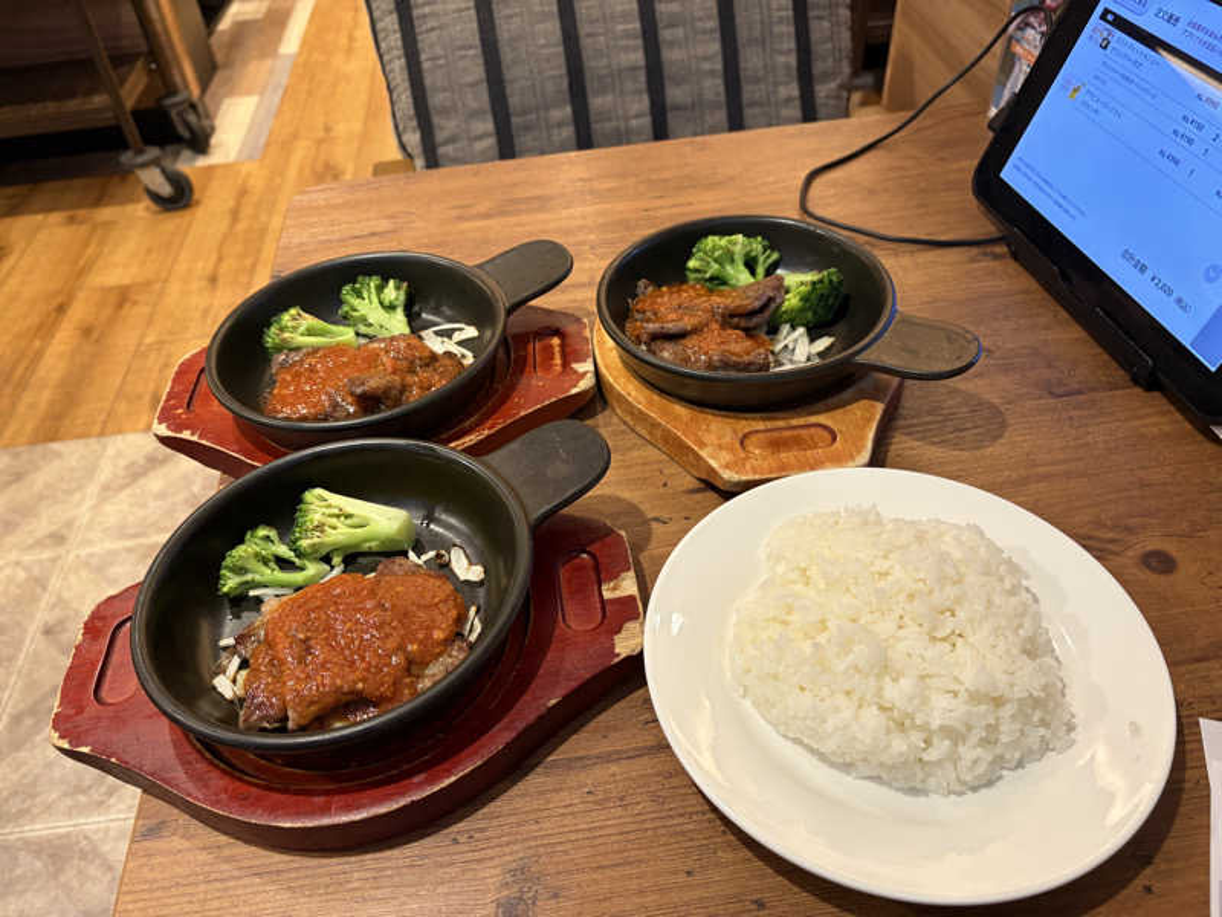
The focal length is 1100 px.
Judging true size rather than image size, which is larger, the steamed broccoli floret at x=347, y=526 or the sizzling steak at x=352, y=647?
I think the sizzling steak.
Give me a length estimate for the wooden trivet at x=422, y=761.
23.7 centimeters end to end.
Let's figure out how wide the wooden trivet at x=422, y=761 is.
Looks like 14.5 centimeters.
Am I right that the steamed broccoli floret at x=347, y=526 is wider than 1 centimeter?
yes
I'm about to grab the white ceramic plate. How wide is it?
Just about 20.3 centimeters.
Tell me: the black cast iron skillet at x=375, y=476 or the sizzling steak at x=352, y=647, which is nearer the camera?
The sizzling steak, I think.
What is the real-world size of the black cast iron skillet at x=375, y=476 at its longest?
I make the black cast iron skillet at x=375, y=476 about 23.2 centimeters.
